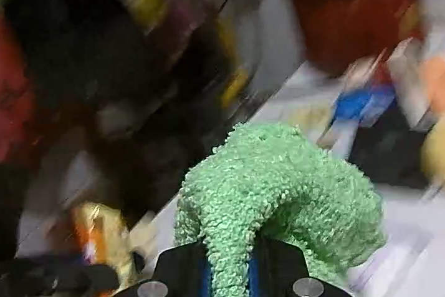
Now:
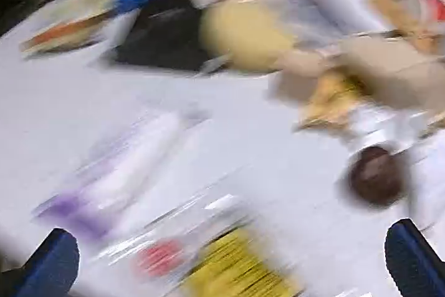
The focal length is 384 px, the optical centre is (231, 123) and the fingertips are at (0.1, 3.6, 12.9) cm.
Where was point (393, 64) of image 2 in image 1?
out of view
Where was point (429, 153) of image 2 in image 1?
out of view
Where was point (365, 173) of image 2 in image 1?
out of view
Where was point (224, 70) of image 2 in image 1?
[440, 192]
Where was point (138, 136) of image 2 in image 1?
[376, 269]
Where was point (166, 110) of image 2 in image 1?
[397, 242]
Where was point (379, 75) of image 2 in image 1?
out of view
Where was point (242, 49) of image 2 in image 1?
out of view
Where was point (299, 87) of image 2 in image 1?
out of view
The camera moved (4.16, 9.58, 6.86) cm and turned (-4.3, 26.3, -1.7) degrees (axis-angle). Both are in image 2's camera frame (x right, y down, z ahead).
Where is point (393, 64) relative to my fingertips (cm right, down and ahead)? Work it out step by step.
Same point in image 1: out of view, so can't triangulate
Estimated depth ≈ 27.8 cm
Right of the camera ≈ 12.6 cm
Down from the camera ≈ -4.6 cm
From the fingertips = (right, down, depth) - fingertips = (12.6, -4.6, 27.8) - (0.1, 3.6, 12.9) = (12.5, -8.2, 14.9) cm
Would the fingertips close on that exact spot? no
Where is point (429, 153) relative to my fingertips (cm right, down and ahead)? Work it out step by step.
Same point in image 1: out of view, so can't triangulate
Estimated depth ≈ 22.6 cm
Right of the camera ≈ 12.9 cm
Down from the camera ≈ 1.9 cm
From the fingertips = (right, down, depth) - fingertips = (12.9, 1.9, 22.6) - (0.1, 3.6, 12.9) = (12.8, -1.7, 9.7) cm
Would the fingertips close on that exact spot? no
